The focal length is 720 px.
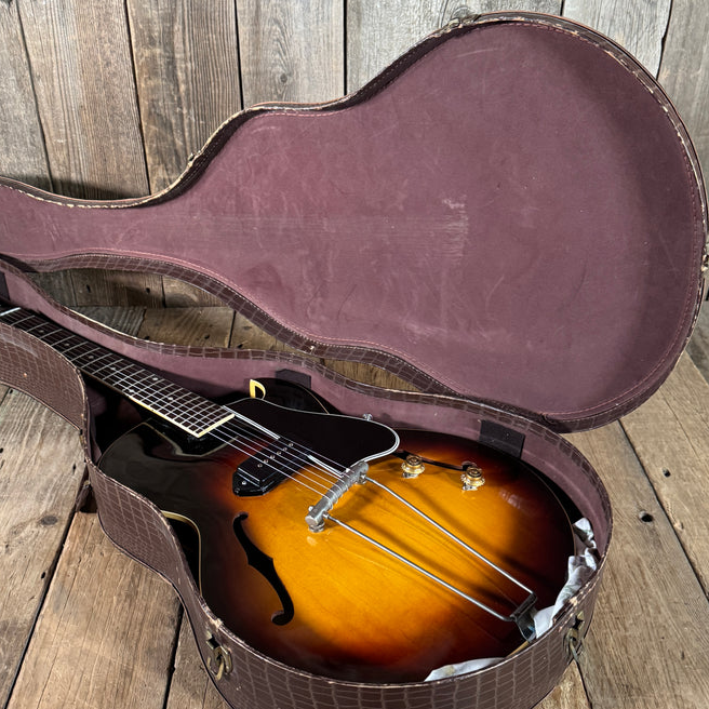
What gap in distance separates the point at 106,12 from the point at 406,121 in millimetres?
692

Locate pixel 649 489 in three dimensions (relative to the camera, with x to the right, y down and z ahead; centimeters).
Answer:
(48, 22, 120)

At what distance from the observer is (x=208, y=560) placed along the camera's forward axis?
869 mm

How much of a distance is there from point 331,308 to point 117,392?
1.28ft

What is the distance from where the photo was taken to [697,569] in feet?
3.44

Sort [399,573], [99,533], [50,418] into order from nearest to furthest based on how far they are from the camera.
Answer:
[399,573] → [99,533] → [50,418]

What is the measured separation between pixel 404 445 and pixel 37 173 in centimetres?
101

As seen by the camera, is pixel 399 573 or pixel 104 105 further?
pixel 104 105

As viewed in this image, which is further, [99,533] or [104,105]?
[104,105]

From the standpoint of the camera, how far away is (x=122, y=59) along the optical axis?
139 cm

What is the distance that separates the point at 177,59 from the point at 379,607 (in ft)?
3.59

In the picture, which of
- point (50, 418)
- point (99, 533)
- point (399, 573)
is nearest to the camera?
point (399, 573)

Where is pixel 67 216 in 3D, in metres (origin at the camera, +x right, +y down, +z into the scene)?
(-0.53, -0.25, 1.33)

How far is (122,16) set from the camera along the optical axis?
1.35 meters

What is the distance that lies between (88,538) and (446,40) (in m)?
0.85

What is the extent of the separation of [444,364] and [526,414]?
15cm

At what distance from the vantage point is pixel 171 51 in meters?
1.39

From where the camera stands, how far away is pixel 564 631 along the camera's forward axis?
30.1 inches

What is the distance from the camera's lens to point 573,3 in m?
1.35

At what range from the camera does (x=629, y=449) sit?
4.21 ft

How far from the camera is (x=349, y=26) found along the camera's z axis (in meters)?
1.37

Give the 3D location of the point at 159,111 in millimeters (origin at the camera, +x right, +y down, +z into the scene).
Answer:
(-390, -482, 1456)
